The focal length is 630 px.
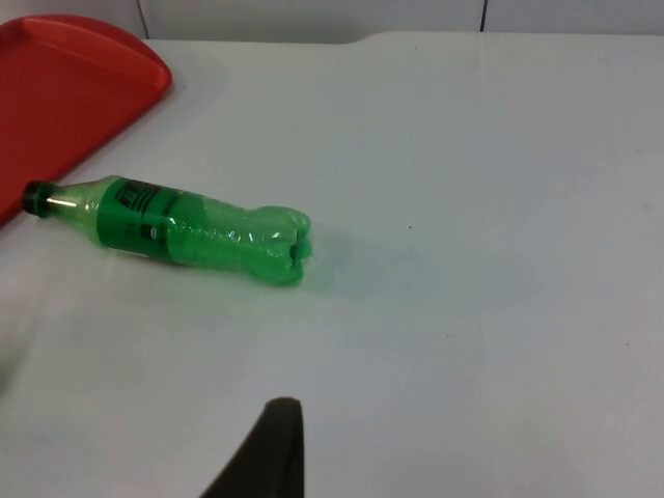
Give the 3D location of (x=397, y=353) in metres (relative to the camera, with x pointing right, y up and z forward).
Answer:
(0.048, -0.061, 0.448)

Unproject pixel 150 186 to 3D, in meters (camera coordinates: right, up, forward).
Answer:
(-0.139, 0.062, 0.489)

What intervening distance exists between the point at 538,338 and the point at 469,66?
1.141 ft

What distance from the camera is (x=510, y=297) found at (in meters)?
0.477

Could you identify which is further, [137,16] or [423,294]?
[137,16]

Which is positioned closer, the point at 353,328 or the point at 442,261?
the point at 353,328

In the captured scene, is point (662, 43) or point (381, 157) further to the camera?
point (662, 43)

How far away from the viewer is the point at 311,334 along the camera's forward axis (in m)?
0.462

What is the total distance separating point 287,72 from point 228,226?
0.932 feet

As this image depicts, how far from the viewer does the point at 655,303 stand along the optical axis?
46.8 centimetres

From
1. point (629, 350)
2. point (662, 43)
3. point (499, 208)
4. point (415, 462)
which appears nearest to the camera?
point (415, 462)

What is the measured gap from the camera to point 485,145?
593 millimetres

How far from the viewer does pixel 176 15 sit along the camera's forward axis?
0.741 metres

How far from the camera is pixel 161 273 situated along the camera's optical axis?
1.661 ft

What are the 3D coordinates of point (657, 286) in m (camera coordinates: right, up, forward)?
(0.244, -0.015, 0.478)

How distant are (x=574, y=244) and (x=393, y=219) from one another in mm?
145

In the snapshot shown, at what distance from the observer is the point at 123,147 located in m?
0.612

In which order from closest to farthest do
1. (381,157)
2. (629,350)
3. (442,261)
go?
1. (629,350)
2. (442,261)
3. (381,157)

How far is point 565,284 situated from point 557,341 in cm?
5.5

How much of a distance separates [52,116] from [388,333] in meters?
0.419

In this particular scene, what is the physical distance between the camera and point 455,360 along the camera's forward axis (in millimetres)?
443

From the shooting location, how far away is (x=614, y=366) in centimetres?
43.5

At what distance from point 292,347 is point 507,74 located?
0.397 m
